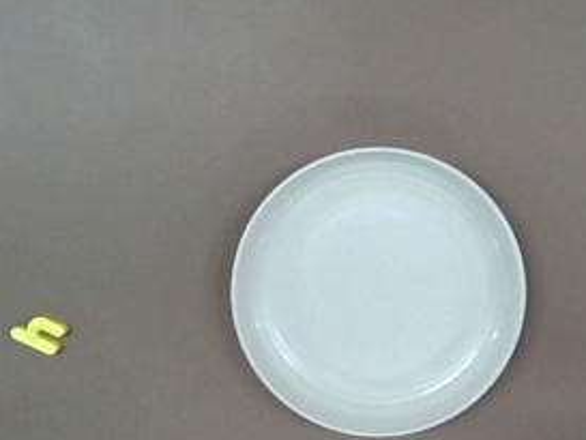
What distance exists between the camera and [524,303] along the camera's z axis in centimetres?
54.4

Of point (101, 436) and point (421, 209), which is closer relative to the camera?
point (421, 209)

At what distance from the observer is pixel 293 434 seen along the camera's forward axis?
1.966 ft

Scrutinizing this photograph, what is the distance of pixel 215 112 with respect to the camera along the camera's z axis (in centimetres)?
58.8

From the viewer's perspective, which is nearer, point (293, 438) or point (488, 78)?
point (488, 78)

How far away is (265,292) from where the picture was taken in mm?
582

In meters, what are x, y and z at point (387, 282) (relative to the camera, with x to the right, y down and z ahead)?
(0.066, 0.043, 0.575)

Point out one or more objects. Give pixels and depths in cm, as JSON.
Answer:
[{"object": "round cream-beige plate", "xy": [378, 290], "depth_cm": 57.6}]

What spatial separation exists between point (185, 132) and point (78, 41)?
0.094 metres

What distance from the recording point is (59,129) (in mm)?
605

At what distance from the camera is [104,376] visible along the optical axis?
616 millimetres

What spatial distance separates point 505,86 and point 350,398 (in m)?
0.241

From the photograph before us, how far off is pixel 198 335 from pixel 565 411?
0.267 metres

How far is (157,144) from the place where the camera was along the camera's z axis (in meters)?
0.596

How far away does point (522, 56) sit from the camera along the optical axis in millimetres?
553

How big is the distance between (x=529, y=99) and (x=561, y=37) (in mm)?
47

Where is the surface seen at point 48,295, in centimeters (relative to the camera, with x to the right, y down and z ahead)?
(-17.0, 5.4, 61.7)
